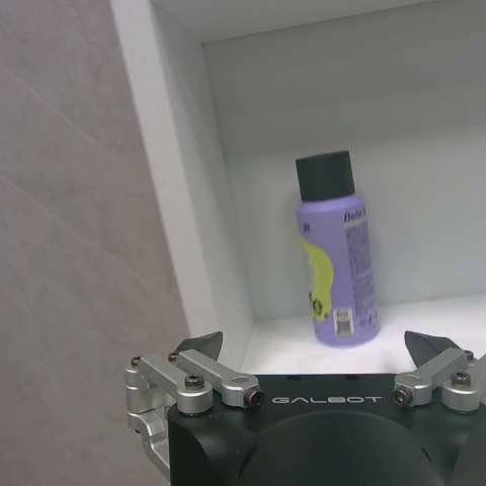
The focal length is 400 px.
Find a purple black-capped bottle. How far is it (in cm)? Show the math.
Position in the image: (338, 251)
Opposite edges: (323, 154), (351, 347)
Apparent size = sqrt((351 - 323)^2 + (347 - 154)^2) = 195 px
Actual size: about 12.2 cm
Distance from the camera = focal length * actual size / apparent size = 400 * 12.2 / 195 = 25.0 cm
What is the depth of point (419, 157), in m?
0.285
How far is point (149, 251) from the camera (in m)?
0.323
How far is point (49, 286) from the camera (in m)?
0.337
